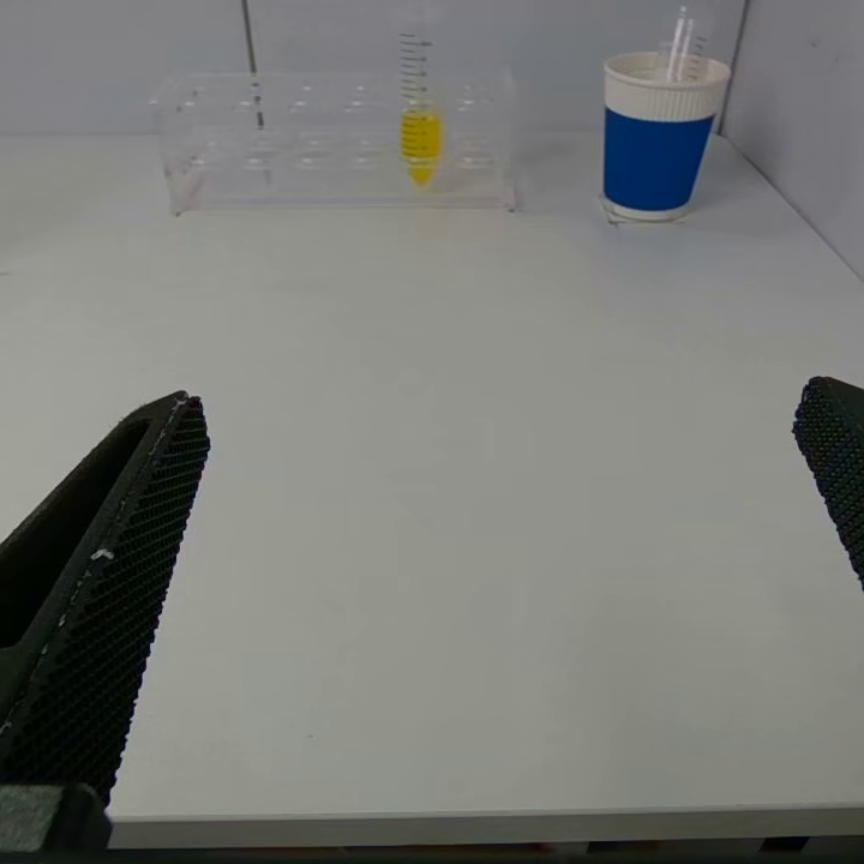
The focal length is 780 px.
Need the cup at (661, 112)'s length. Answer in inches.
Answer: 3.5 in end to end.
